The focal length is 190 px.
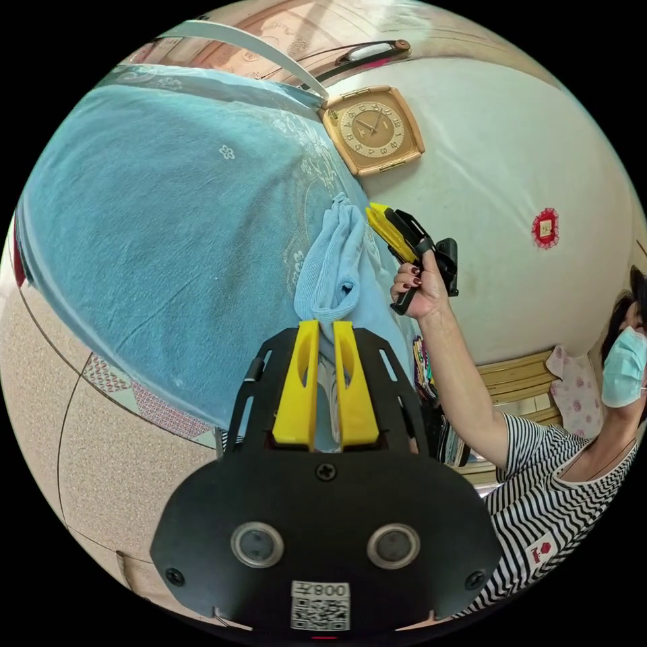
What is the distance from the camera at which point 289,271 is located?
23.0cm

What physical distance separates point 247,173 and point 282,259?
12.7 centimetres

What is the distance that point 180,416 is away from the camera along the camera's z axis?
0.560 meters

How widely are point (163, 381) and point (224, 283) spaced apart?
3.68 inches

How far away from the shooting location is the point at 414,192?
76.4 centimetres

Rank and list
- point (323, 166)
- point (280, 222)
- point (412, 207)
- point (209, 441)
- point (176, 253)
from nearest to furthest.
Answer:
point (176, 253), point (280, 222), point (323, 166), point (209, 441), point (412, 207)

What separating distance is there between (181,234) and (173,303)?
0.191ft

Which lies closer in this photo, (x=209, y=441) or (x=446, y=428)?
(x=209, y=441)

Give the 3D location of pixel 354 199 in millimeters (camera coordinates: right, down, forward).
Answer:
(106, -492, 613)

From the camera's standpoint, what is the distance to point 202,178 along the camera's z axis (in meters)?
0.126

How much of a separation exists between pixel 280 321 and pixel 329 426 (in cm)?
17.8

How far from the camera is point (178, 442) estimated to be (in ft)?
1.724

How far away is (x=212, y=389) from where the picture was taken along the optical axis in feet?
0.445

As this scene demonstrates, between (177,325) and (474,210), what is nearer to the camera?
(177,325)

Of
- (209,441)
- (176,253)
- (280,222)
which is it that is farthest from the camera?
(209,441)

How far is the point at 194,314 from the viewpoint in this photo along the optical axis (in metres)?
0.123

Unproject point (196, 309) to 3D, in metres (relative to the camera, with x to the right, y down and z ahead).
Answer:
(-0.099, -0.016, 0.125)

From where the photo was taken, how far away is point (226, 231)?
0.500 feet

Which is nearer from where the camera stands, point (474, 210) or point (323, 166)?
point (323, 166)

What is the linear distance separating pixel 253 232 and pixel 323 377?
0.199 metres

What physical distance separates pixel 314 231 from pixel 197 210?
0.217 m

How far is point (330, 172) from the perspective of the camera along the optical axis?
18.08 inches

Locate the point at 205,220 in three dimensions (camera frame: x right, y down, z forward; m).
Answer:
(-0.108, -0.098, 0.133)
